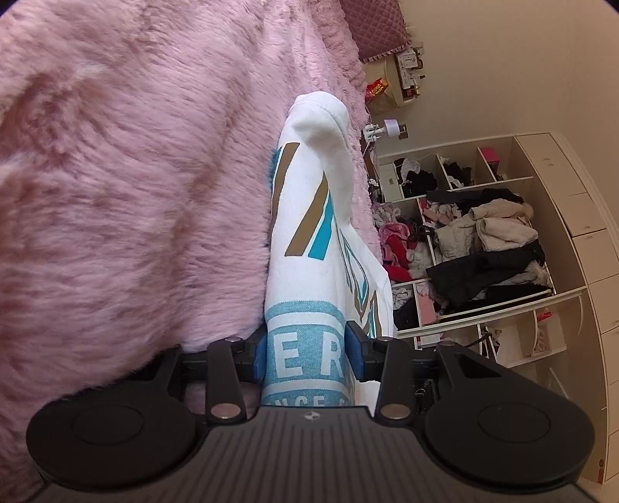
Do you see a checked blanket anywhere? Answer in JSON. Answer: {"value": false}
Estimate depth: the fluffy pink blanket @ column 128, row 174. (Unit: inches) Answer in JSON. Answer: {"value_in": 2.2}
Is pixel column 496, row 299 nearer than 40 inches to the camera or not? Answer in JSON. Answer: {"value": false}
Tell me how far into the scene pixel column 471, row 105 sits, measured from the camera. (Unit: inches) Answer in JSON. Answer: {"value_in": 78.5}
